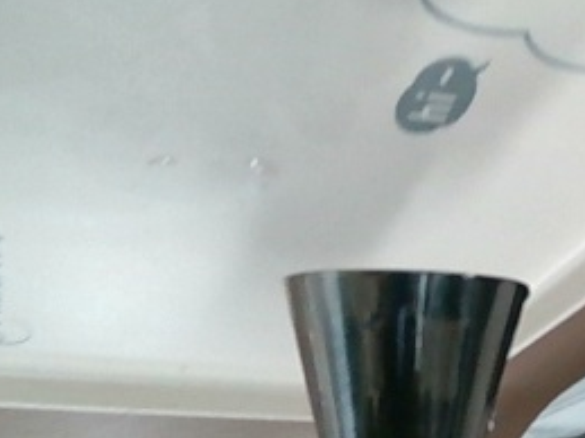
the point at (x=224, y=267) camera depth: 10.6 in.
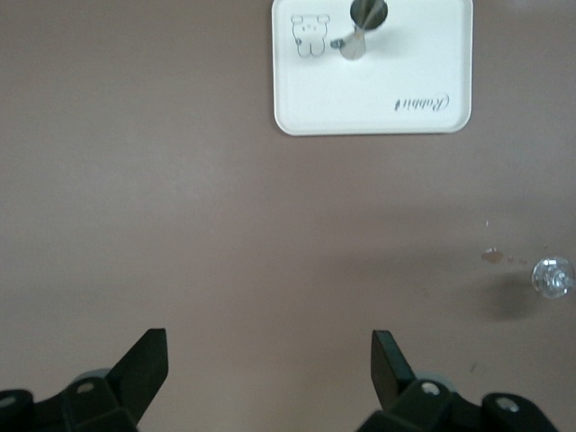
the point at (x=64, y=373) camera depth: 23.2 in.
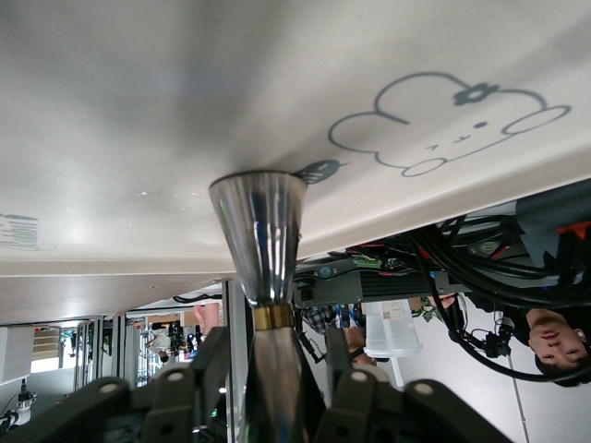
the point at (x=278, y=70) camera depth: 3.1 in.
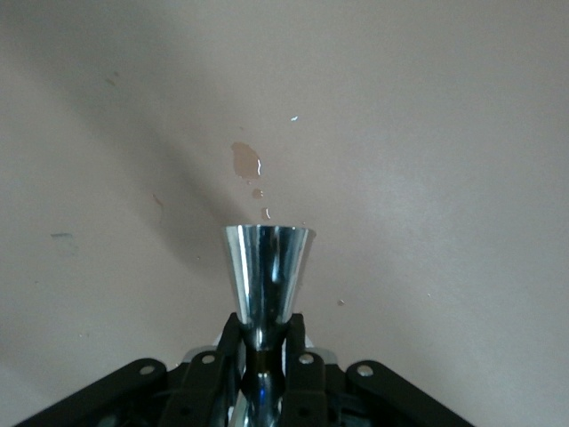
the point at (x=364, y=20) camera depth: 10.3 in.
